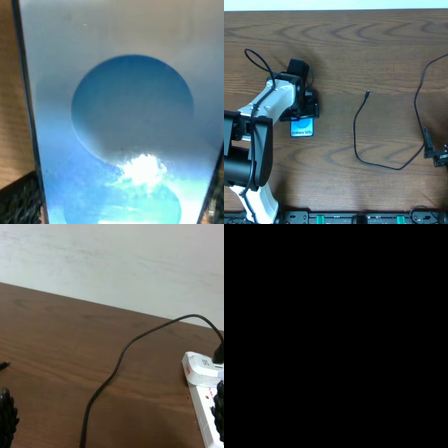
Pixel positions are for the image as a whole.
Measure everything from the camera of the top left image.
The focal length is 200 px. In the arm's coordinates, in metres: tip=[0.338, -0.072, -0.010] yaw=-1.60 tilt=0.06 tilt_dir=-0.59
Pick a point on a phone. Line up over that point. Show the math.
Phone: at (132, 106)
Spot straight below the gripper: (126, 183)
Offset right in the image ~ 0.002 m
Offset up in the image ~ 0.042 m
Image right, in the arm's axes = (cos(yaw), sin(yaw)) = (cos(-1.60), sin(-1.60)) = (-0.029, -1.000)
Image up, in the arm's axes = (-sin(yaw), cos(yaw)) = (1.000, -0.029)
Move = offset right * image right + offset up * image up = 0.002 * (-0.029, -1.000) + 0.042 * (1.000, -0.029) = (0.042, -0.003) m
New position = tip + move = (0.338, -0.072) + (0.042, -0.003) = (0.380, -0.075) m
Length of the move = sqrt(0.042**2 + (-0.003)**2) = 0.042 m
Lined up before moving (within 0.02 m)? 0.042 >= 0.02, so no
